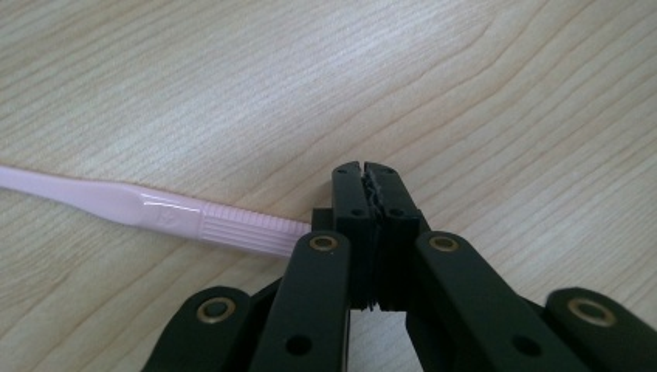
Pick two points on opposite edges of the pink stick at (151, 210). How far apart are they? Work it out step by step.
Physical size ≈ 1.2 cm
Endpoints: (148, 229), (156, 191)
Size in pixels = √((156 - 148)² + (229 - 191)²) = 39 px
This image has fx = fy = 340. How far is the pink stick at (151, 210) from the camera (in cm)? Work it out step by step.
Distance from the camera = focal length · physical size / size in pixels = 340 · 1.2 / 39 = 10.5 cm
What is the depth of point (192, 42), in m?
0.10
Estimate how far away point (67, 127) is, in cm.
10.0
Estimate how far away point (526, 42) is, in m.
0.12
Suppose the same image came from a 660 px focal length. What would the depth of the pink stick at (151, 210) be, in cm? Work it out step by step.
Distance from the camera = focal length · physical size / size in pixels = 660 · 1.2 / 39 = 20.3 cm
